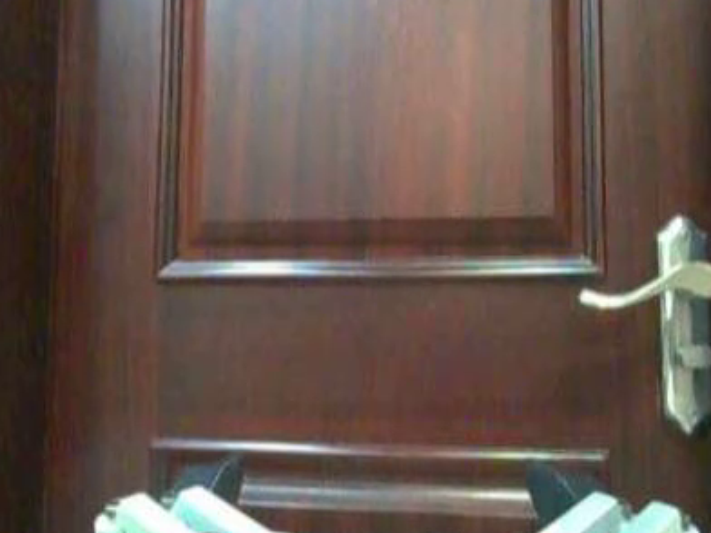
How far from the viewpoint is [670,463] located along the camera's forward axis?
529mm

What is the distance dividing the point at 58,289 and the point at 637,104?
59.4 centimetres

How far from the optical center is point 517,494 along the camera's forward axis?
0.544m

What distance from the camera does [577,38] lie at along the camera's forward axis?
0.571m

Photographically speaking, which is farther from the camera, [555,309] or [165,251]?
[165,251]

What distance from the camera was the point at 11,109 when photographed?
557 mm

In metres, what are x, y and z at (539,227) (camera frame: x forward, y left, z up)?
(0.562, -0.177, 0.028)

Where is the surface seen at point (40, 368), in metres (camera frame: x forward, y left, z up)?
(0.589, 0.314, -0.077)

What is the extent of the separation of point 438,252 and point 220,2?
0.996ft

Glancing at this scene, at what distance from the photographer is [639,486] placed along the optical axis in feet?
1.741

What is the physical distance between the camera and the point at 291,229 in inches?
23.46

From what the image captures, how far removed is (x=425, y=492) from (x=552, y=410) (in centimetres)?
13.2

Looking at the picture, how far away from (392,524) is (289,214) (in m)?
0.248

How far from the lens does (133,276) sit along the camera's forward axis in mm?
611

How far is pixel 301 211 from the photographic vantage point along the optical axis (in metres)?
0.596

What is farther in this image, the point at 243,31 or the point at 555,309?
the point at 243,31

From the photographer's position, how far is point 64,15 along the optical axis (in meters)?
0.627

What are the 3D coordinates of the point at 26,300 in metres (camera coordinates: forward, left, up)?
(0.569, 0.317, -0.024)

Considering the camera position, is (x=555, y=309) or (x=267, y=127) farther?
(x=267, y=127)

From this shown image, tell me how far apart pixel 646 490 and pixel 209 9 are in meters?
0.558

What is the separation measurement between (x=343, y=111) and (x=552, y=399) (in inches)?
11.50
